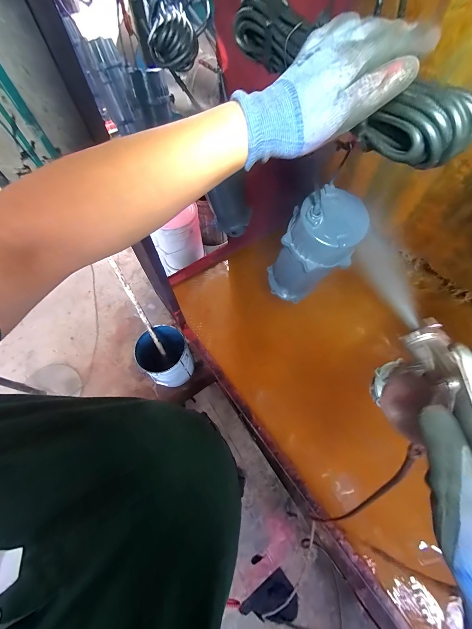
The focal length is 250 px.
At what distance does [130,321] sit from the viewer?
1.829 metres

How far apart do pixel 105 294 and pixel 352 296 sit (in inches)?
71.74

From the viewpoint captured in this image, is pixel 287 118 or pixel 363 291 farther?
pixel 363 291

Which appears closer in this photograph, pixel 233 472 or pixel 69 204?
pixel 69 204

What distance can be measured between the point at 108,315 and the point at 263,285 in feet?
4.222

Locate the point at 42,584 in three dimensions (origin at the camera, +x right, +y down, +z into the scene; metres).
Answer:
(-0.124, 0.173, 0.159)

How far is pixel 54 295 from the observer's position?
6.488 feet

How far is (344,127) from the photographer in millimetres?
226

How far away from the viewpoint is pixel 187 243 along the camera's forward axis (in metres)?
1.507

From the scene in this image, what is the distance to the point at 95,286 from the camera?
206.1cm

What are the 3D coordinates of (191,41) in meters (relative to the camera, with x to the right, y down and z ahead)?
(-0.073, -0.454, 0.413)

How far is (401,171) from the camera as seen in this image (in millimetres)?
1014

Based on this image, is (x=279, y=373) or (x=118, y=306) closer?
(x=279, y=373)

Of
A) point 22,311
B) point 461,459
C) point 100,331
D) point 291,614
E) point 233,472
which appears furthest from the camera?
point 100,331

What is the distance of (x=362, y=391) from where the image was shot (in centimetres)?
109.6

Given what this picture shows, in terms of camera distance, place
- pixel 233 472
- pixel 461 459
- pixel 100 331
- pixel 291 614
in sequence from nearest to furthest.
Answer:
pixel 461 459, pixel 233 472, pixel 291 614, pixel 100 331

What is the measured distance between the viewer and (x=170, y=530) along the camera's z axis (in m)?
0.250

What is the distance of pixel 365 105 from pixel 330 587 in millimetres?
1776

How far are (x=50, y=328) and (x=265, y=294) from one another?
5.521 feet

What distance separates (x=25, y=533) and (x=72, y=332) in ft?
6.693

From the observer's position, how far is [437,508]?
0.161 m

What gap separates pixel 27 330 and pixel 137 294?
852 millimetres

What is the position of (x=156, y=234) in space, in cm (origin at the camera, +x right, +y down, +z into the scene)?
(-44.2, -44.4, 138.1)
